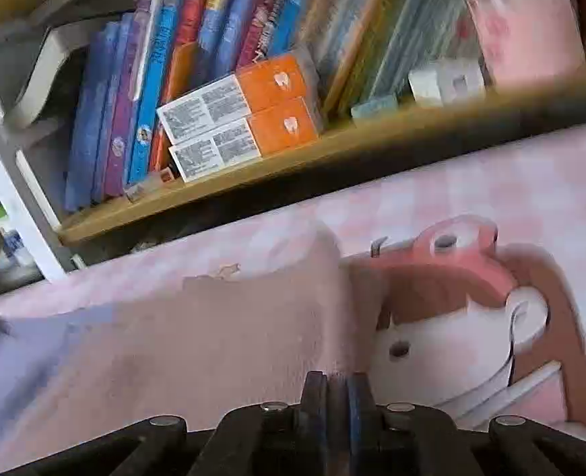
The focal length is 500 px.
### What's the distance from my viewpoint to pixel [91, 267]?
about 0.553m

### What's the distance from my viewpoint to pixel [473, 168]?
about 0.341m

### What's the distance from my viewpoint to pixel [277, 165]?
about 0.443m

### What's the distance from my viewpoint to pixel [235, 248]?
about 0.401m

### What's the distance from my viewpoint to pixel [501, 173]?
about 0.316m

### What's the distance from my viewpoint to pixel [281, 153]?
about 0.439m

